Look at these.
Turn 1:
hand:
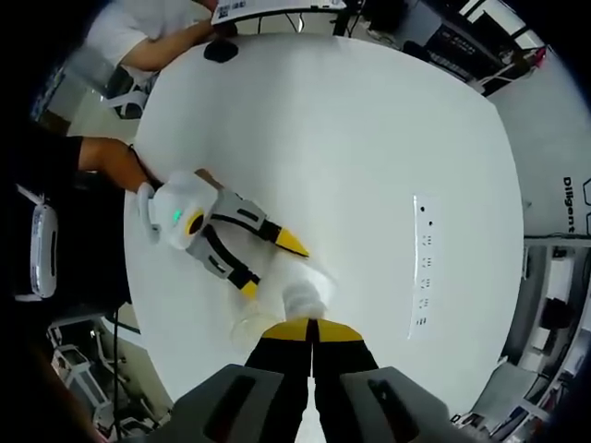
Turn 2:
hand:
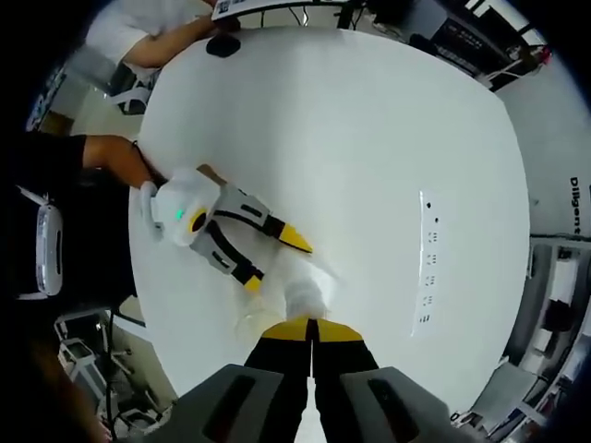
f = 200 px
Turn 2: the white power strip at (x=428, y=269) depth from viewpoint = 12 inches
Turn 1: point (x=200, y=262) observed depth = 10 inches
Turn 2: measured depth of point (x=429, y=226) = 12 inches
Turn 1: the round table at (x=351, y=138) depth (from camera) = 12 inches
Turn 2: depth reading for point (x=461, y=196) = 12 inches
